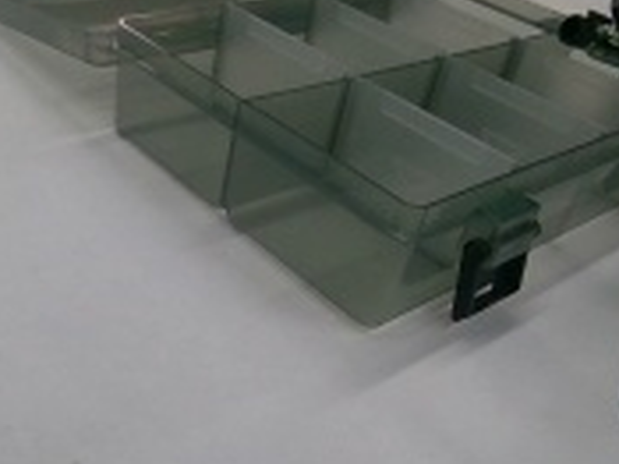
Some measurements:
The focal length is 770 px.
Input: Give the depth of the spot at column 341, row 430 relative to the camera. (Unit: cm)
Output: The camera is 18.5 cm from the spot at column 341, row 430.
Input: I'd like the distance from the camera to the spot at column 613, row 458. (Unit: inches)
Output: Maybe 7.9 in.
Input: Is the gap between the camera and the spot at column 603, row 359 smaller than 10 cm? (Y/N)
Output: N.
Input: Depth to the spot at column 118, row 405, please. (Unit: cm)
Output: It's about 17.3 cm away.
